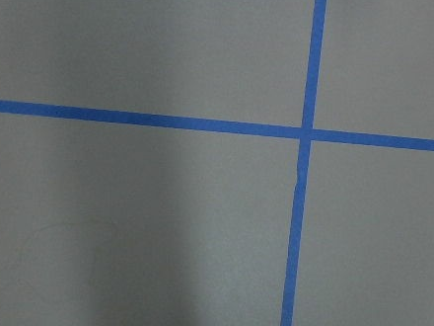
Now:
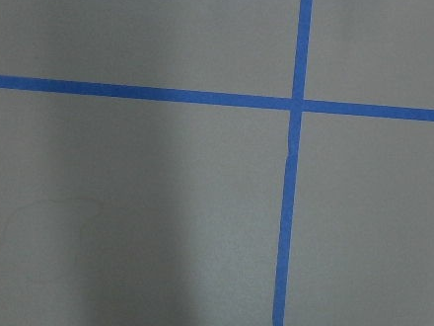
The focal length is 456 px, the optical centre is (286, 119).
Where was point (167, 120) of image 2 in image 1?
[181, 147]
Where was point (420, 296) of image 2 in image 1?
[423, 321]
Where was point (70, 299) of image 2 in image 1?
[82, 320]
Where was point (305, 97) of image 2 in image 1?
[314, 127]
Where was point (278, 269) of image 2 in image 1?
[285, 293]
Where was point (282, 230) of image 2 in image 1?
[290, 255]
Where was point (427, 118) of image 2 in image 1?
[431, 148]
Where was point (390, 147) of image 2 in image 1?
[395, 176]
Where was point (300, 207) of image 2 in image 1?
[307, 233]
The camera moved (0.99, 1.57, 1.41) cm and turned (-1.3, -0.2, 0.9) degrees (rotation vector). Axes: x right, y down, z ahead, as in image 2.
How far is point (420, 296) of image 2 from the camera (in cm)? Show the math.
In image 1: (423, 321)
Lens distortion: small
Without the rotation = (423, 321) rotated by (1.3, 0.2, -0.9) degrees = (426, 307)
Parallax in y = 307 − 296 = 11 px
Pixels from centre = 307 − 119 = 188 px
Depth = (focal length × move down − pixels from centre × move ahead) ÷ parallax = (456 × 1.57 − 188 × 1.41) ÷ 11 = (715.92 − 265.08) ÷ 11 = 450.84 ÷ 11 = 41.0 cm
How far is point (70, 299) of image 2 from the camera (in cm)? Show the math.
In image 1: (82, 320)
Lens distortion: small
Without the rotation = (82, 320) rotated by (1.3, 0.2, -0.9) degrees = (89, 311)
Parallax in x = 89 − 70 = 19 px
Pixels from centre = 89 − 286 = -197 px
Depth = (focal length × move right − pixels from centre × move ahead) ÷ parallax = (456 × 0.99 − (-197) × 1.41) ÷ 19 = (451.44 − (-277.77)) ÷ 19 = 729.21 ÷ 19 = 38.4 cm
